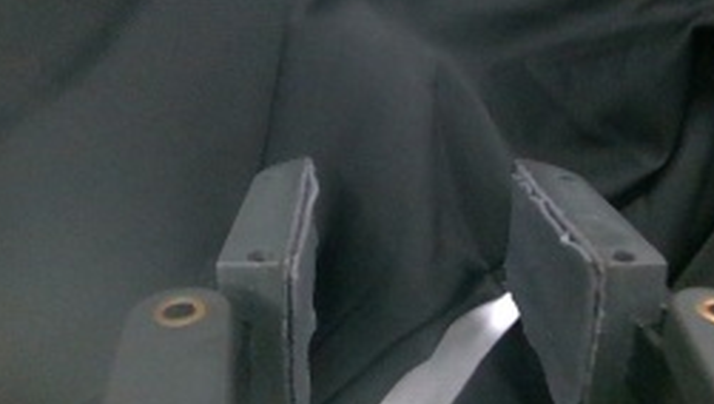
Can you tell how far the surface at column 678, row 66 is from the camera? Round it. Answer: 15 centimetres
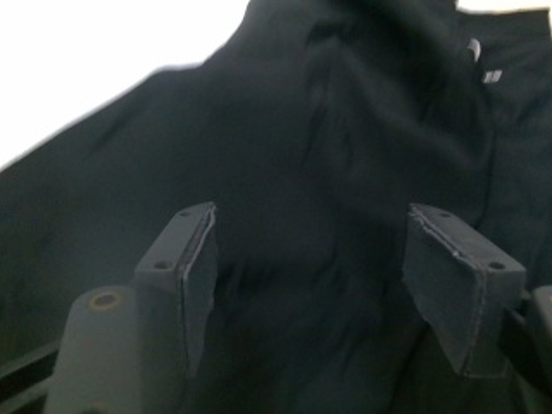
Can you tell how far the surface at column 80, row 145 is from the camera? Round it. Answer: 20 centimetres
